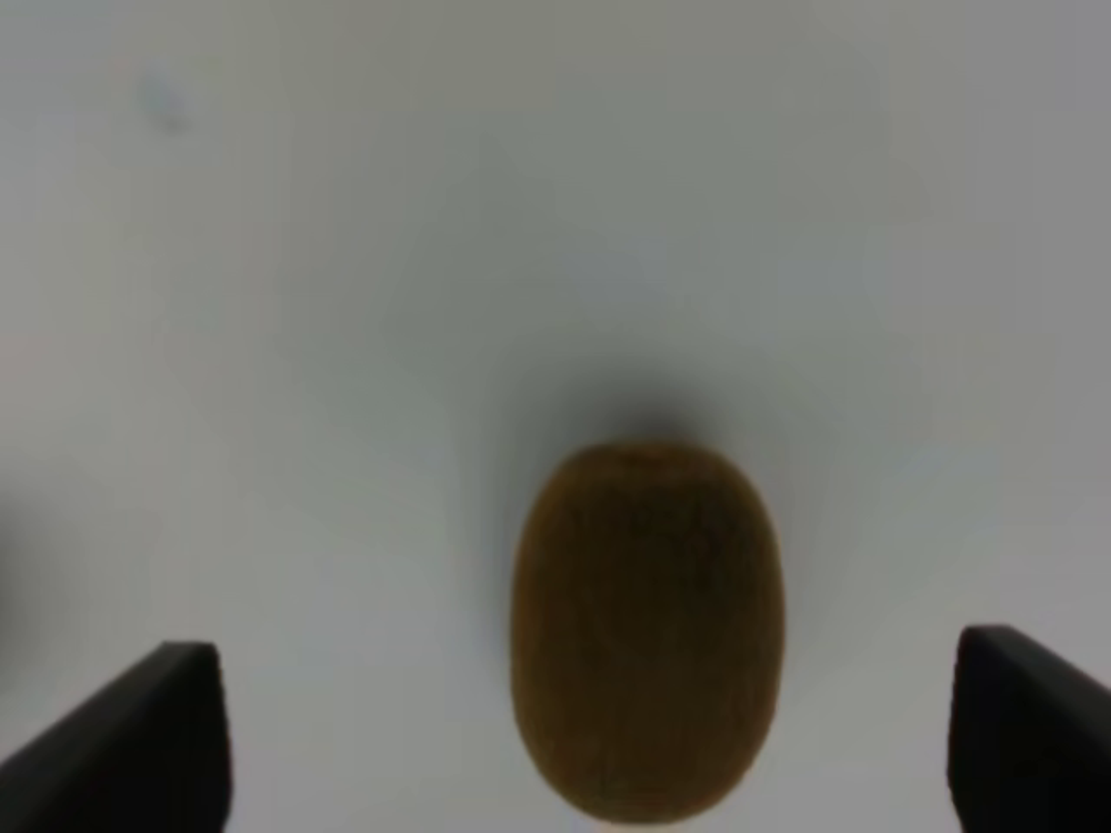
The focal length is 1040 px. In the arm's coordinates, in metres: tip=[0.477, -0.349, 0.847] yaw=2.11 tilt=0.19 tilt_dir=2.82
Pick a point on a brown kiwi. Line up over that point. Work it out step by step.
Brown kiwi: at (646, 637)
Where the gripper would land: (499, 426)
Offset right in the image ≈ 0.025 m
Offset up in the image ≈ -0.032 m
Image right, in the arm's axes = (cos(yaw), sin(yaw)) = (cos(2.11), sin(2.11)) = (-0.513, 0.858)
Image up, in the arm's axes = (-sin(yaw), cos(yaw)) = (-0.858, -0.513)
Move = offset right · image right + offset up · image up = 0.025 · (-0.513, 0.858) + (-0.032) · (-0.858, -0.513) = (0.015, 0.038) m
Goal = tip + move = (0.477, -0.349) + (0.015, 0.038) = (0.492, -0.311) m
Length of the move = √(0.015² + 0.038²) = 0.041 m
Lined up already (within 0.02 m)? 0.041 ≥ 0.02, so no
